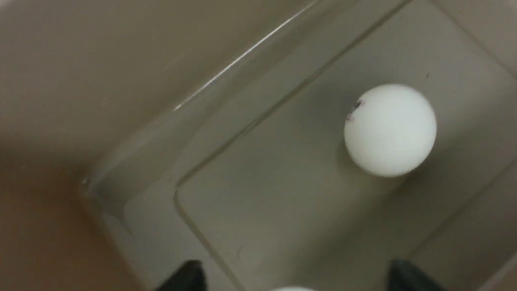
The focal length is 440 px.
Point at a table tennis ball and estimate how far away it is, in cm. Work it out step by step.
Pixel: (392, 121)
Edges: (365, 170), (417, 91)
Size in pixels = sqrt((417 - 365)^2 + (170 - 91)^2) = 95 px
Actual size: about 4.3 cm
Distance = focal length * actual size / size in pixels = 440 * 4.3 / 95 = 19.9 cm
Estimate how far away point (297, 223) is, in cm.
21.5
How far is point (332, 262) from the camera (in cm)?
21.0
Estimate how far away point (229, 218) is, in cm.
21.6
